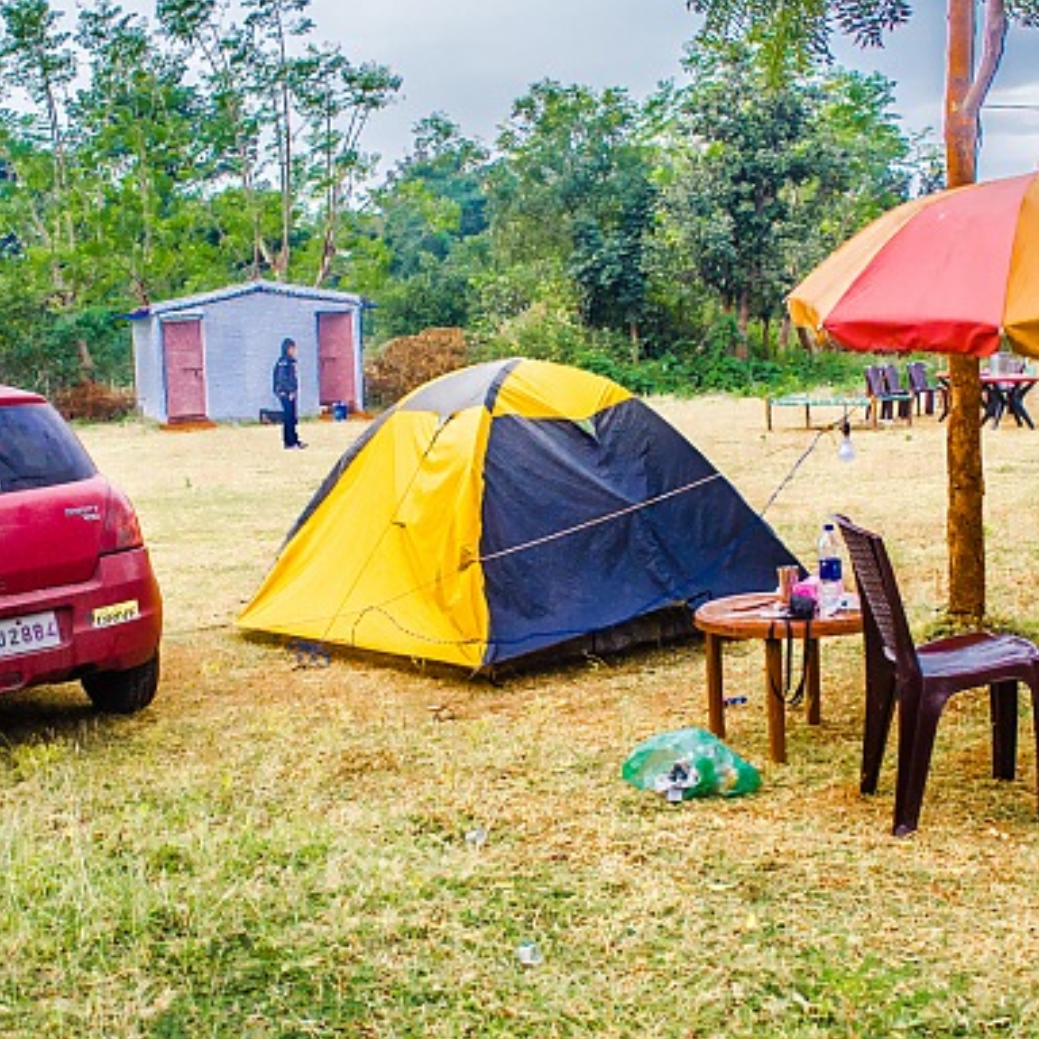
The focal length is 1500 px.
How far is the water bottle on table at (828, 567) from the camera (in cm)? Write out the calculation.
Endpoints: (828, 519), (831, 615)
Real size ≈ 38.4 cm
Size in the image = √((831 - 828)² + (615 - 519)²) = 96 px
Distance = focal length · real size / size in the image = 1500 · 38.4 / 96 = 600.0 cm
